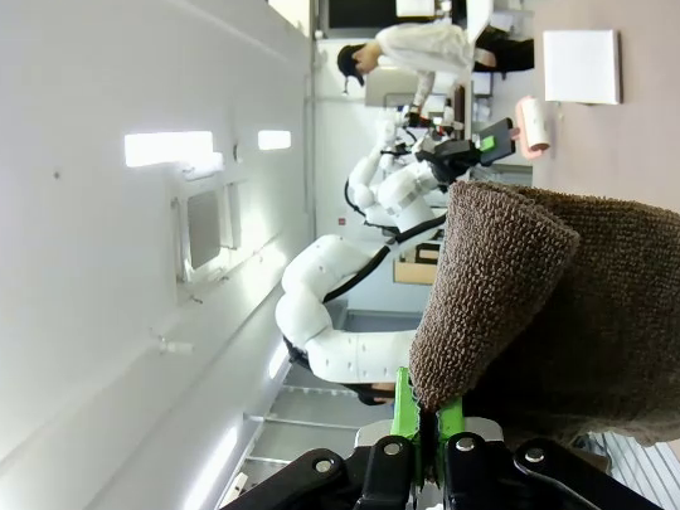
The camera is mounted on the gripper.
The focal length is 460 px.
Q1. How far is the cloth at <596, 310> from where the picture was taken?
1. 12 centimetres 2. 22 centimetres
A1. 1.

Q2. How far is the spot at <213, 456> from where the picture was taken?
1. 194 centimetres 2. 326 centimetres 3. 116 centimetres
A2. 2.

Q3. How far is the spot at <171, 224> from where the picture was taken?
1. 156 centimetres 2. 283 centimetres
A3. 2.

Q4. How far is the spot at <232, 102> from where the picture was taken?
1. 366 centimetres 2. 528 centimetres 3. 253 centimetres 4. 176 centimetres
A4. 1.

